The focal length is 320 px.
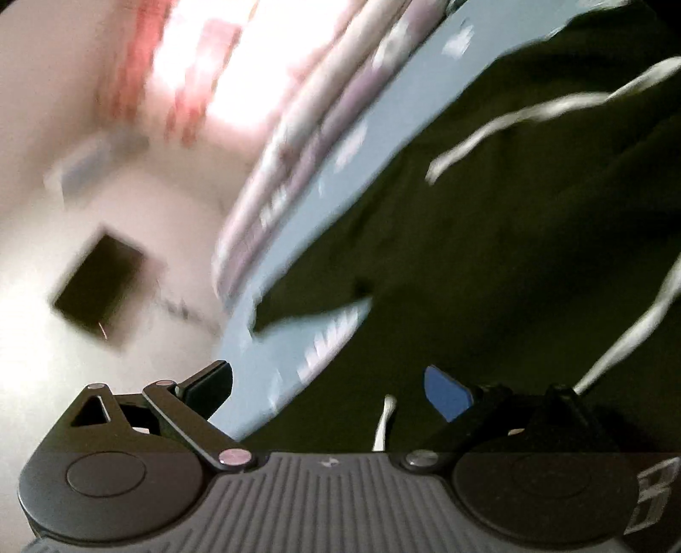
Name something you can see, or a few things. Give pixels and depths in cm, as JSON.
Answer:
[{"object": "drawstring", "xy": [510, 123], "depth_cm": 20.6}, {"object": "dark box", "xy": [99, 282], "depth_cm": 161.5}, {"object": "pants", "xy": [510, 238], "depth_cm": 16.9}]

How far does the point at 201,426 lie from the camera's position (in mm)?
70

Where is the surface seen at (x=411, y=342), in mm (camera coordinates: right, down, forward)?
(57, 36, 224)

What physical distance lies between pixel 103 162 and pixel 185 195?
2.717 ft

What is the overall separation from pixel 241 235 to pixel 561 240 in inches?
50.72

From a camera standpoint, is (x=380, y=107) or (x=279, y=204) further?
(x=279, y=204)

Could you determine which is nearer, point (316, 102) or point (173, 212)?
point (316, 102)

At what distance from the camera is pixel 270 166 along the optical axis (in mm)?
1036

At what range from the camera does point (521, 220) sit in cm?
16.5

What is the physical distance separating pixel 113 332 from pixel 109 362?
19.7 centimetres

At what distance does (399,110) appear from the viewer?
21.38 inches

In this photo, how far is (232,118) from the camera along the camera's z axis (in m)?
2.205

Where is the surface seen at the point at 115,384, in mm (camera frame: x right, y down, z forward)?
(-1255, 532, 1470)

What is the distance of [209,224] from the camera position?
243.4cm

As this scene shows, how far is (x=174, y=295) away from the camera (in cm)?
195.9

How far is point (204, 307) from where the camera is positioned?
6.700 feet

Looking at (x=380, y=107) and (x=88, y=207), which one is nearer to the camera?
(x=380, y=107)

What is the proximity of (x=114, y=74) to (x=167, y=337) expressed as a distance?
2366 millimetres
